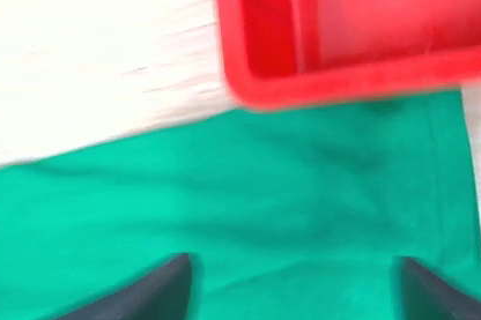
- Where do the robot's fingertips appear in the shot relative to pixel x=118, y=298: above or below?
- above
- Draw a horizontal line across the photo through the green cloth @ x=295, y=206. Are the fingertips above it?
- no
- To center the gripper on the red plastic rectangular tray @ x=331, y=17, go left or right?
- right
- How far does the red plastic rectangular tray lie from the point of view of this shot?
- 27.9cm
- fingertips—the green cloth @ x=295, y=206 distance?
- 15.3cm
